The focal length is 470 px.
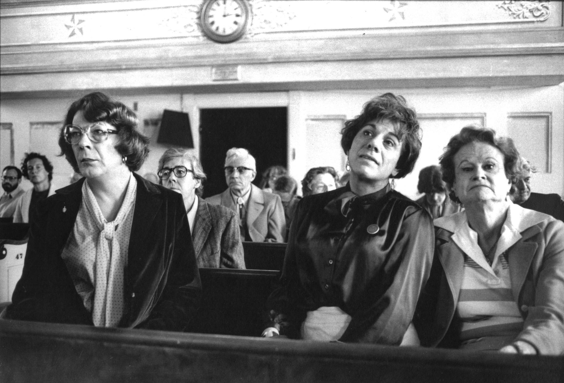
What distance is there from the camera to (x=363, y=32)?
446 centimetres

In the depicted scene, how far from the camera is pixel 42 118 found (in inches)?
196

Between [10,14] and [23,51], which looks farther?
[23,51]

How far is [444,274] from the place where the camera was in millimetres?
1343

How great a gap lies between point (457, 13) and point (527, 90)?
97 centimetres

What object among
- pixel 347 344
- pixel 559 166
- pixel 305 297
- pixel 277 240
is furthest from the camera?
pixel 559 166

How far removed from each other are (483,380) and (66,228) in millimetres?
1192

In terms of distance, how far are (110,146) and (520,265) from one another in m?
1.22

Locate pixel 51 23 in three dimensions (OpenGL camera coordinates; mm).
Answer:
(-1784, 1298, -3660)

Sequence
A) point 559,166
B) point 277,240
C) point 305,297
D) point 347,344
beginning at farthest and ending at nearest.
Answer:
point 559,166 → point 277,240 → point 305,297 → point 347,344

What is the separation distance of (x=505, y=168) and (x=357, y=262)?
1.80 ft

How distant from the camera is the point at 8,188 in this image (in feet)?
7.13

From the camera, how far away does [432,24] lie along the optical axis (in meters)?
4.34

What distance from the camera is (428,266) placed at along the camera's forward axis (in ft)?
4.30

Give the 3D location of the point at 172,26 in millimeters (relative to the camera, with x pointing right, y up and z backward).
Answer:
(-1061, 1608, -4594)

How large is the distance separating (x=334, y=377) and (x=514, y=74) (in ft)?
13.7

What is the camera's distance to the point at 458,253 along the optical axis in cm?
135

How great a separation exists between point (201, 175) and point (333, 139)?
8.90ft

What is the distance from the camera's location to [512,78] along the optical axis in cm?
428

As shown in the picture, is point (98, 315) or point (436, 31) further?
point (436, 31)

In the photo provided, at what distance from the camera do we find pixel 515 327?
4.18ft

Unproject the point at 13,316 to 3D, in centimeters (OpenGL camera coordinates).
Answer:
(-78, -36, -137)
